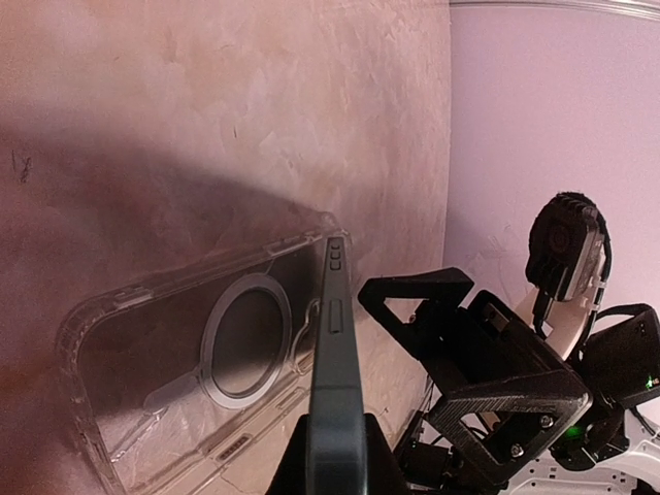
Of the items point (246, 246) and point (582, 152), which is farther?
point (582, 152)

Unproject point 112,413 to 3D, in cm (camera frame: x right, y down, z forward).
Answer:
(-6.2, 4.7, 8.4)

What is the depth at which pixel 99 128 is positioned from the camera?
7.5 cm

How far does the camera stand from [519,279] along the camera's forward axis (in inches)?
22.27

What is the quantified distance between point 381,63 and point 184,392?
0.24 metres

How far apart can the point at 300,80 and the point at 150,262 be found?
0.10 m

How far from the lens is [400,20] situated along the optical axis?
0.28 m

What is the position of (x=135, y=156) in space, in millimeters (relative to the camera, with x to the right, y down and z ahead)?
(-53, -25, 87)

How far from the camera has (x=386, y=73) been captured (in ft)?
0.82

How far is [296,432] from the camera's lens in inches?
3.18

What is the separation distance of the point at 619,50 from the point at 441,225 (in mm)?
496

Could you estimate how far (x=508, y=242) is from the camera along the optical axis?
57.2cm

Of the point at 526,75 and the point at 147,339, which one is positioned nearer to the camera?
the point at 147,339

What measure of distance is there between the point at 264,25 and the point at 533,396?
7.42 inches

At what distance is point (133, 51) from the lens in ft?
0.26

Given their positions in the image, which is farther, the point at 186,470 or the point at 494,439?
the point at 494,439

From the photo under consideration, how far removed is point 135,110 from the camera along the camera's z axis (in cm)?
8.4
